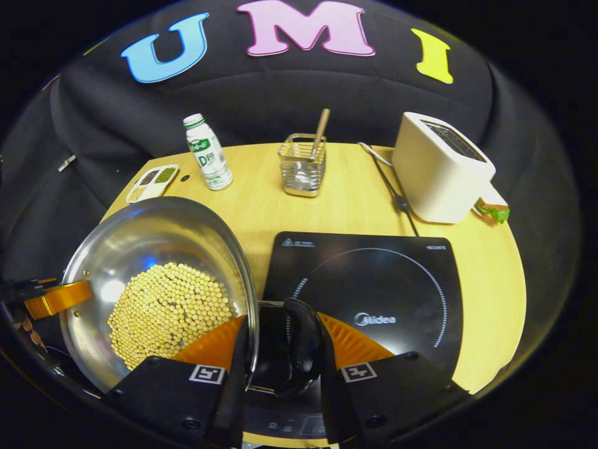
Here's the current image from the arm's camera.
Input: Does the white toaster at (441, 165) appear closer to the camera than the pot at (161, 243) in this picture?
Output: no
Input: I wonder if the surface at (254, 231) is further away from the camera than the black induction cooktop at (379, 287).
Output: yes
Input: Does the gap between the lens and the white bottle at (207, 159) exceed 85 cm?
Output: no
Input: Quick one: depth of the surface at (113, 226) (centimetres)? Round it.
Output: 16
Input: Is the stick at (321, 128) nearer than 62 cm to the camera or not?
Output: yes
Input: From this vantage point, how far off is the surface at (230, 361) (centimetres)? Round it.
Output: 7
